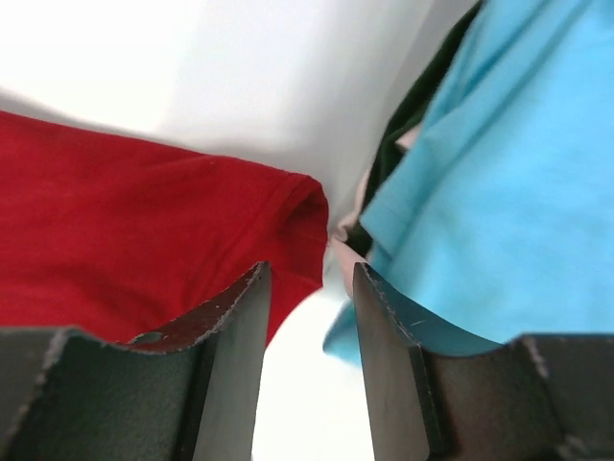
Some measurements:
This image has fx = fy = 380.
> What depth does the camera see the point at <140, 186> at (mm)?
159 millimetres.
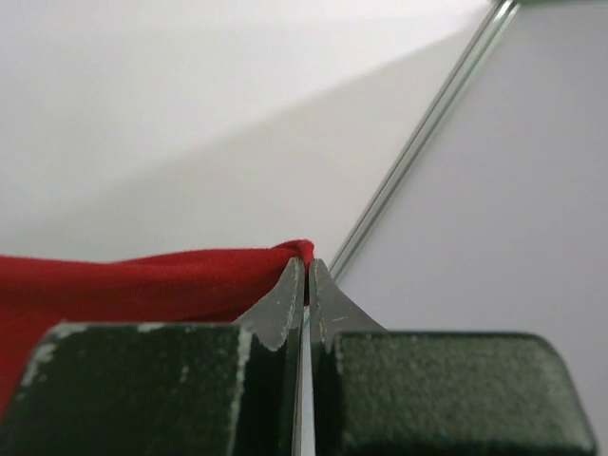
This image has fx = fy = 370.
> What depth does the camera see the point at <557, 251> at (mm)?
543 millimetres.
